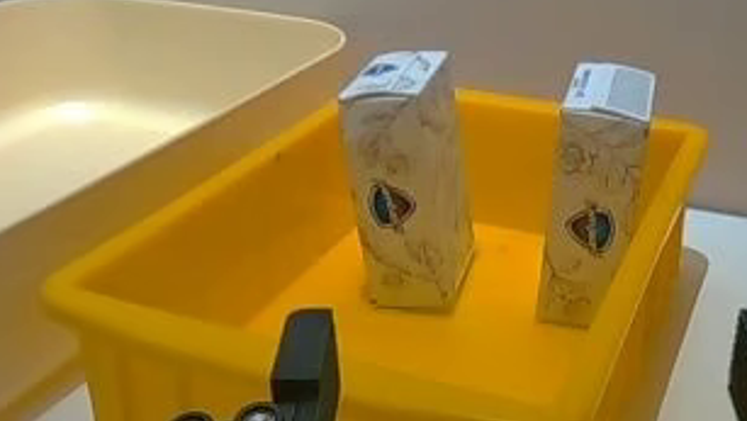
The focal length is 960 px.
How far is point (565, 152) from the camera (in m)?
0.379
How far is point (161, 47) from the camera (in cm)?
62.1
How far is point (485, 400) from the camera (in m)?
0.253
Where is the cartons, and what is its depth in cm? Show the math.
Position in the image: (407, 176)
Edge pixels: (390, 52), (424, 310)
Apparent size = √((424 − 390)² + (310 − 52)²) = 260 px
Physical size ≈ 11.2 cm
Distance = focal length × physical size ÷ apparent size = 960 × 11.2 ÷ 260 = 41.4 cm
